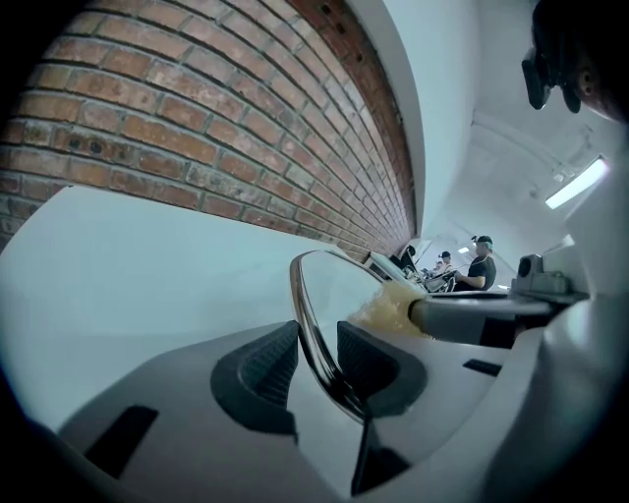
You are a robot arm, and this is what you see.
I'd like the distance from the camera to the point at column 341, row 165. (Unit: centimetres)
Approximately 53.3 cm.

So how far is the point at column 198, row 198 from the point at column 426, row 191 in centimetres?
Approximately 142.4 cm.

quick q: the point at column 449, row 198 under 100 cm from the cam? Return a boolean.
False

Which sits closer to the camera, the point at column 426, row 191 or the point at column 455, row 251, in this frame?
The point at column 426, row 191.

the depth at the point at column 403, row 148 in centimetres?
Approximately 70.1 cm.

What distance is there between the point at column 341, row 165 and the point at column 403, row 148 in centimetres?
Approximately 51.7 cm.

